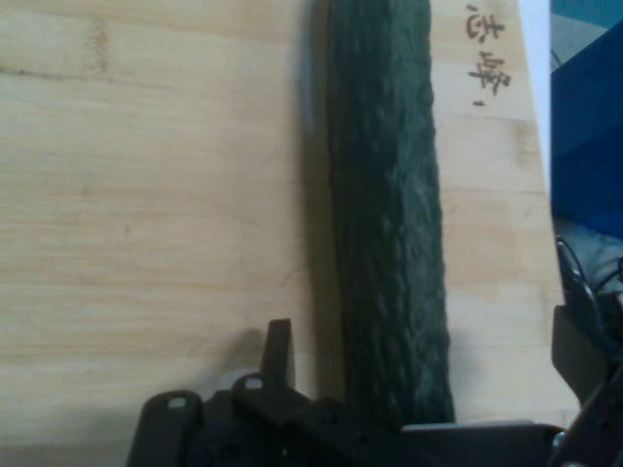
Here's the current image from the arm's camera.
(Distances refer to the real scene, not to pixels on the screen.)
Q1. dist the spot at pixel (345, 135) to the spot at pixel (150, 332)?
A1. 3.6 in

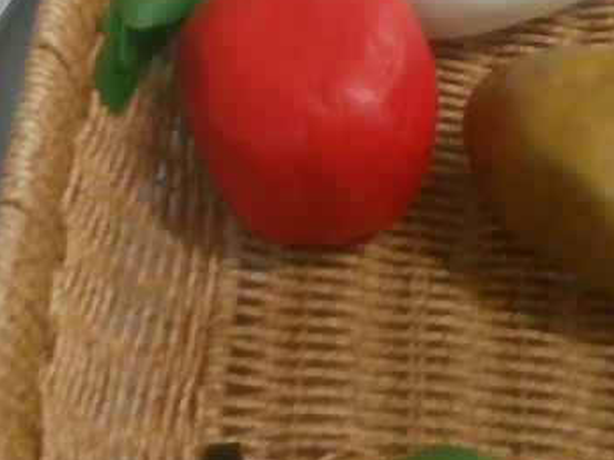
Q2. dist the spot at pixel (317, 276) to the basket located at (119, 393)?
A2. 2.6 in

